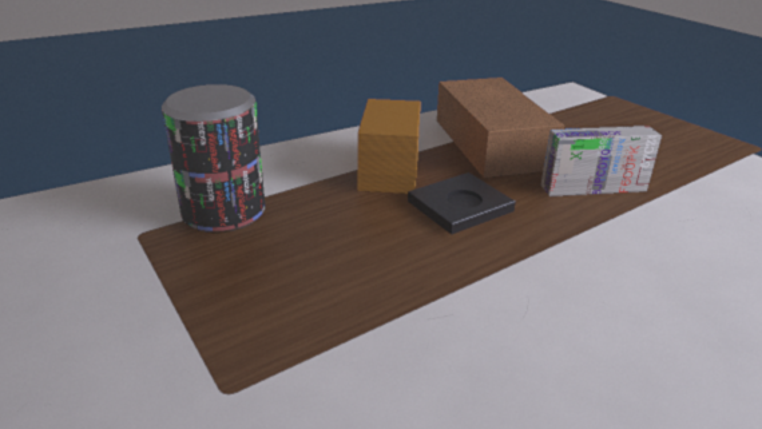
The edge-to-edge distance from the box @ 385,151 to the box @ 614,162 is 0.12 m.
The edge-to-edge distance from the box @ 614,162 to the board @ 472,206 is 0.05 m.
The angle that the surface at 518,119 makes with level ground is 0°.
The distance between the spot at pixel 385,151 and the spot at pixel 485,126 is 0.11 m.
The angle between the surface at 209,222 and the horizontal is 90°.
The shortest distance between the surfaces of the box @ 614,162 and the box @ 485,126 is 0.03 m.
